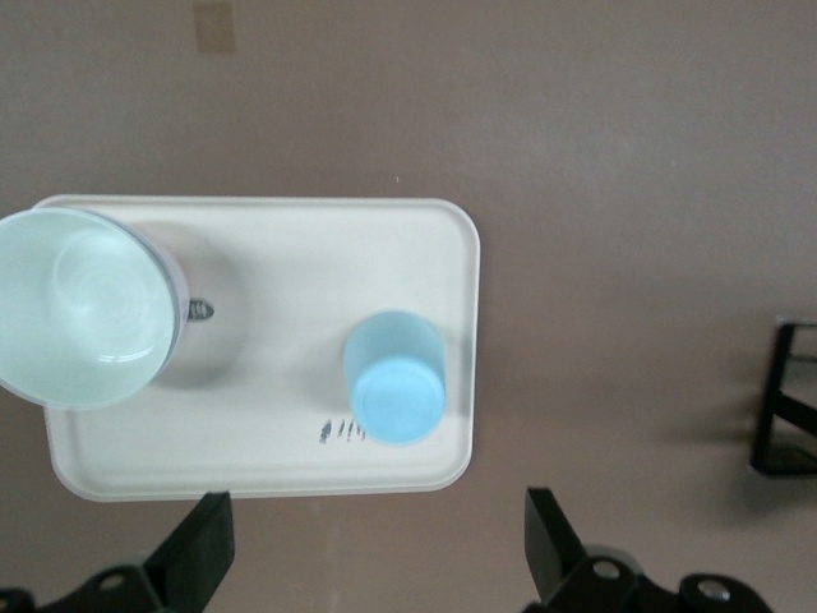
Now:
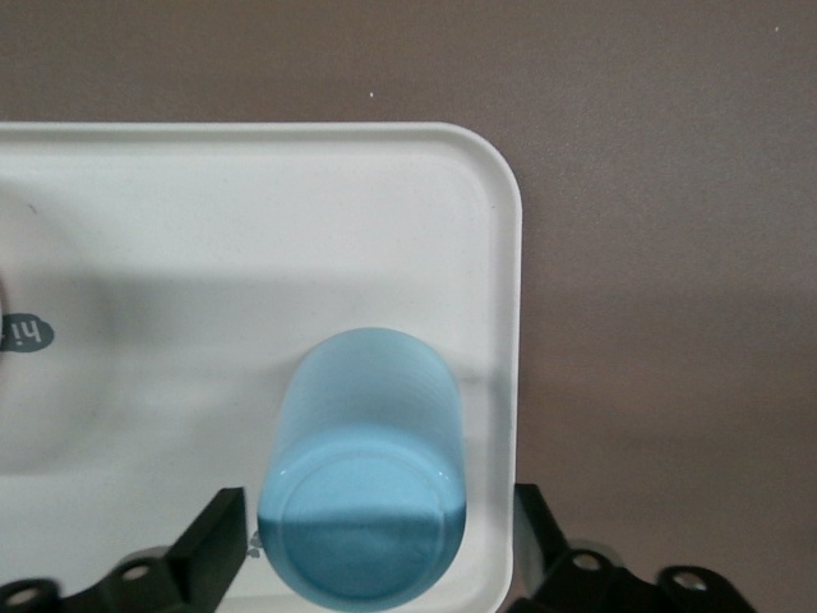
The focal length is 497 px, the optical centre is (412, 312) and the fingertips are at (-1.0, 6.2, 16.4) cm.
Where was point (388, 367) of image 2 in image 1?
[406, 331]
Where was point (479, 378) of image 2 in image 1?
[454, 339]
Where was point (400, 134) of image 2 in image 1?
[413, 204]
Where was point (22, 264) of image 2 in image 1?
[198, 271]
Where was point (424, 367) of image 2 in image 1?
[424, 331]
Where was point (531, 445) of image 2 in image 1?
[483, 377]
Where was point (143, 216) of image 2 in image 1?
[267, 246]
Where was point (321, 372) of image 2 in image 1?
[370, 333]
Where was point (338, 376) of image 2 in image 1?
[381, 335]
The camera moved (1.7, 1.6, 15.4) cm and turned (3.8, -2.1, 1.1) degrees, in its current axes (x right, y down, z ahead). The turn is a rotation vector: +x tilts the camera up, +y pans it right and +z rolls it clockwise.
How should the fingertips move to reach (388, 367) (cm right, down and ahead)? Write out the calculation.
Same point in image 1: (406, 331)
Lens distortion: small
Without the rotation = (406, 331) rotated by (-3.8, 2.1, -1.1) degrees = (425, 364)
Parallax in x = 425 − 388 = 37 px
Pixels from centre = 425 − 412 = 13 px
Depth = (focal length × move right − pixels from centre × move ahead) ÷ parallax = (497 × 1.7 − 13 × 15.4) ÷ 37 = (844.9 − 200.2) ÷ 37 = 644.7 ÷ 37 = 17.4 cm
Right of the camera = (x − centre x) × depth ÷ focal length = (388 − 412) × 17.4 ÷ 497 = -0.8 cm
Down from the camera = (y − centre y) × depth ÷ focal length = (367 − 312) × 17.4 ÷ 497 = 1.9 cm
From the fingertips = (right, down, depth) − fingertips = (-0.8, 1.9, 17.4) − (-1.0, 6.2, 16.4) = (0.2, -4.3, 1.0) cm
Would the fingertips close on that exact spot? no
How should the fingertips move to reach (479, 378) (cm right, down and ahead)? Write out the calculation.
Same point in image 1: (454, 339)
Lens distortion: small
Without the rotation = (454, 339) rotated by (-3.8, 2.1, -1.1) degrees = (474, 371)
Parallax in y = 371 − 378 = -7 px, too small to triangulate
Depth ≈ 20.8 cm
Right of the camera = (x − centre x) × depth ÷ focal length = (479 − 412) × 20.8 ÷ 497 = 2.8 cm
Down from the camera = (y − centre y) × depth ÷ focal length = (378 − 312) × 20.8 ÷ 497 = 2.8 cm
From the fingertips = (right, down, depth) − fingertips = (2.8, 2.8, 20.8) − (-1.0, 6.2, 16.4) = (3.8, -3.4, 4.4) cm
Would the fingertips close on that exact spot? no
